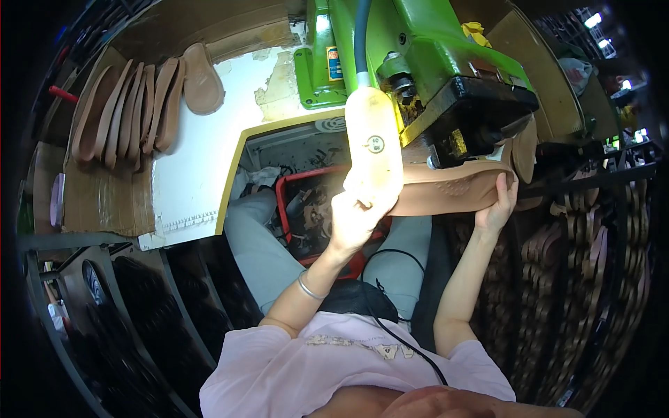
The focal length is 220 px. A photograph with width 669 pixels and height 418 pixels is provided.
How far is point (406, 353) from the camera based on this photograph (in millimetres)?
254

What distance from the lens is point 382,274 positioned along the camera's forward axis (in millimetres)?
545

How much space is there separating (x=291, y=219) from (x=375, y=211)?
705 mm

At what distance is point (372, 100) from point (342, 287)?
0.42 m

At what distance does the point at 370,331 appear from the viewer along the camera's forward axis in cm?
32.2

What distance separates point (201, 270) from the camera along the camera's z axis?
65.9 cm

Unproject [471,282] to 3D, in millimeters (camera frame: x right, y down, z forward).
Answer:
(252, 150, 349)

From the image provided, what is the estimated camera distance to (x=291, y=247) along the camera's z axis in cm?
98.9

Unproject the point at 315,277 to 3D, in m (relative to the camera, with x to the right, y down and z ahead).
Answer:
(-0.045, 0.113, 0.324)

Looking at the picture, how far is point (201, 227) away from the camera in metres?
0.38

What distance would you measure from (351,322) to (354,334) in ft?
0.11

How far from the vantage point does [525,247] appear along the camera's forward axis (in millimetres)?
605

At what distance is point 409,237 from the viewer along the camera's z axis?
23.97 inches

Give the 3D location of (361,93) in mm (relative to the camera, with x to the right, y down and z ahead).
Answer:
(12, -76, 130)

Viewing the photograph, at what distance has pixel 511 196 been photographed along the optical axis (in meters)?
0.31

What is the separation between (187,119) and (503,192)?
26.78 inches
